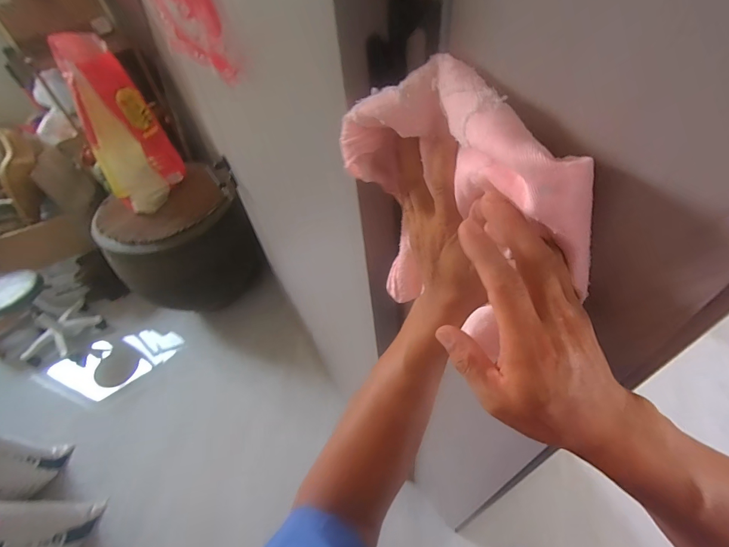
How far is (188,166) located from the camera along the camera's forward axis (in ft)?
5.679

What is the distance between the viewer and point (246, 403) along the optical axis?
1.832m

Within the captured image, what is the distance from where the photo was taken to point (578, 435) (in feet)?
0.724

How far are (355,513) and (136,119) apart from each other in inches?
61.98

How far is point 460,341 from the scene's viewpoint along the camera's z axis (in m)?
0.251

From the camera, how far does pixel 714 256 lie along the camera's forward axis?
0.185 metres

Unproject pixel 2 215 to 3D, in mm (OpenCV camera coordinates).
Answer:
(-1944, -309, 1858)

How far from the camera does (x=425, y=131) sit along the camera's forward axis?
270mm

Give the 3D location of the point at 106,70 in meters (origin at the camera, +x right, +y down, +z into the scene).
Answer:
(-0.917, -0.721, 1.231)

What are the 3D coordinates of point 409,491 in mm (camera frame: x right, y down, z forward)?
(174, 841, 1330)

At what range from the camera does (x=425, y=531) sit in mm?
1271

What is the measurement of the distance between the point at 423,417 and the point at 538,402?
146 mm

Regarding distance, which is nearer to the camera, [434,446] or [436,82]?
[436,82]

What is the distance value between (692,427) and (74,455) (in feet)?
10.517

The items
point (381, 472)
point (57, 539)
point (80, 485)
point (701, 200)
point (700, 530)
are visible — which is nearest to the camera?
point (701, 200)

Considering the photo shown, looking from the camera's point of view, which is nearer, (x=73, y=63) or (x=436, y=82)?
(x=436, y=82)

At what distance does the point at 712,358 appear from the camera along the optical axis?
74.48 inches

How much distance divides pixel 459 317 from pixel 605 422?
0.419 ft

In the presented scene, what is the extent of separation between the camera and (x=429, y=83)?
251 mm

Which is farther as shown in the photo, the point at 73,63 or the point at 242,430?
the point at 242,430

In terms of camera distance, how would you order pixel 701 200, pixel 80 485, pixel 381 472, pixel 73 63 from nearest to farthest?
1. pixel 701 200
2. pixel 381 472
3. pixel 73 63
4. pixel 80 485

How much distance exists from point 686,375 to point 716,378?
0.120 m

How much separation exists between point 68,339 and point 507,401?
2493 millimetres
